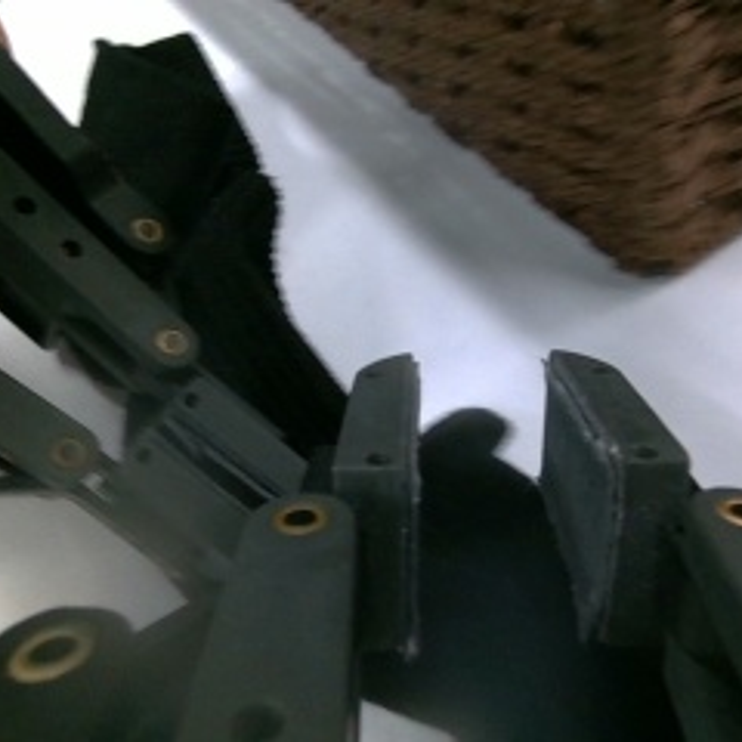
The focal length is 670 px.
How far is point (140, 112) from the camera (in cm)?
13.3
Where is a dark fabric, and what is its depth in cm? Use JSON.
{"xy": [162, 122], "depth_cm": 13.3}
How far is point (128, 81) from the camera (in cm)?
13.5
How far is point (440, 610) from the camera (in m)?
0.102
